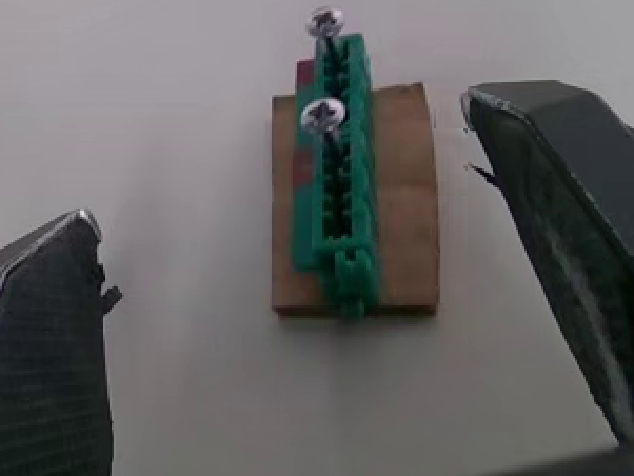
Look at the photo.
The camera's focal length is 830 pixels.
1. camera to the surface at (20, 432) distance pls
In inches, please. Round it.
3 inches
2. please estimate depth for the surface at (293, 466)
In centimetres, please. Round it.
12 centimetres
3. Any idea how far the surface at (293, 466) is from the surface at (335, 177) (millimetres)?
40 millimetres
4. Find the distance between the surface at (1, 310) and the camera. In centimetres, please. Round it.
8 centimetres
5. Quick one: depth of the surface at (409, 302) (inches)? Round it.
5 inches
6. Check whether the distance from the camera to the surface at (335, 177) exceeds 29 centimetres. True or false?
false
